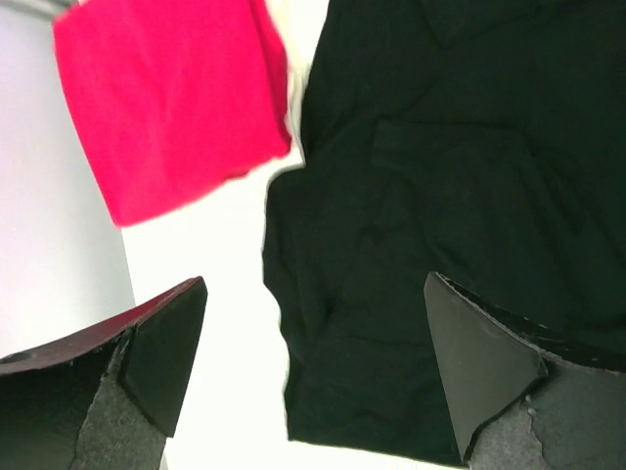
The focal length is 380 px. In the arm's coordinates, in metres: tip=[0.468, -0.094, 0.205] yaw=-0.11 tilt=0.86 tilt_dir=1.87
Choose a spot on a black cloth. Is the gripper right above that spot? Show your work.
Black cloth: pixel (464, 122)
Spot straight below the gripper: (407, 237)
Error right in the image ≈ 0.040 m
Error up in the image ≈ 0.086 m
Image right, in the arm's axes = (cos(yaw), sin(yaw)) = (cos(-0.11), sin(-0.11)) = (0.994, -0.110)
Image up, in the arm's axes = (-sin(yaw), cos(yaw)) = (0.110, 0.994)
Move = error right × image right + error up × image up = 0.040 × (0.994, -0.110) + 0.086 × (0.110, 0.994) = (0.049, 0.081) m
New position = tip + move = (0.468, -0.094) + (0.049, 0.081) = (0.517, -0.013) m
Distance to move = √(0.049² + 0.081²) = 0.095 m
Lined up (within 0.02 m)? 0.095 ≥ 0.02, so no
